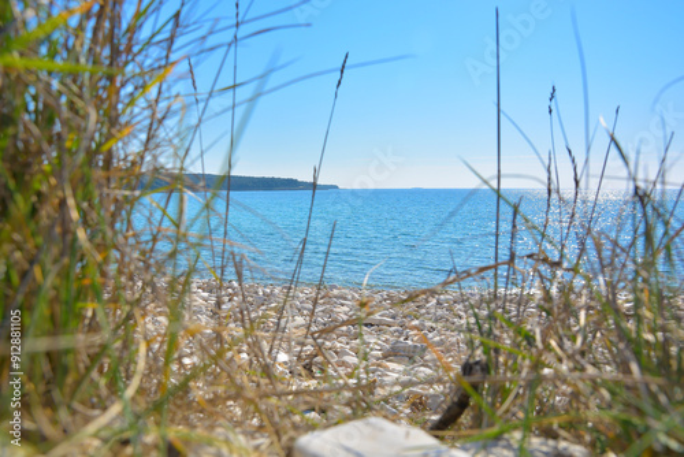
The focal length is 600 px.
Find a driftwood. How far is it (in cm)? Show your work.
Pixel: (461, 394)
Endpoints: (438, 430), (483, 360)
Size in pixels = √((483 − 438)² + (430 − 360)²) = 83 px
Physical size ≈ 18.0 cm
Distance = focal length × physical size ÷ size in pixels = 600 × 18.0 ÷ 83 = 130.1 cm
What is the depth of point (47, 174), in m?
1.017
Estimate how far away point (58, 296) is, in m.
1.011
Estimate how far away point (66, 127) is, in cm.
100.8
